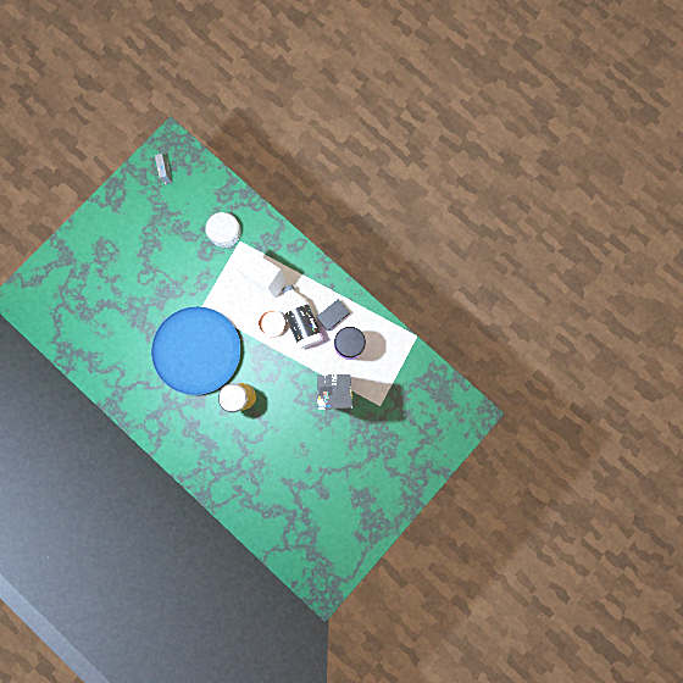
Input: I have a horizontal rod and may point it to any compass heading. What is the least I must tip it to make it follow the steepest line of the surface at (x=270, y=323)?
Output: approx. 0°
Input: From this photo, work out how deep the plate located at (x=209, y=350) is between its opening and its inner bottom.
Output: approx. 0.8 inches
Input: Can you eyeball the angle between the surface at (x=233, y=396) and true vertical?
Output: approx. 90°
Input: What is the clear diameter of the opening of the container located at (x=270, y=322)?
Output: approx. 2.4 inches
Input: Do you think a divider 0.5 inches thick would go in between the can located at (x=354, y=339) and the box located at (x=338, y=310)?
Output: yes
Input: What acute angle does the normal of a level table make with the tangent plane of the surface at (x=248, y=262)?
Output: approx. 90°
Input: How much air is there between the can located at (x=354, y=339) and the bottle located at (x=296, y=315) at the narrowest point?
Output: approx. 1.1 inches
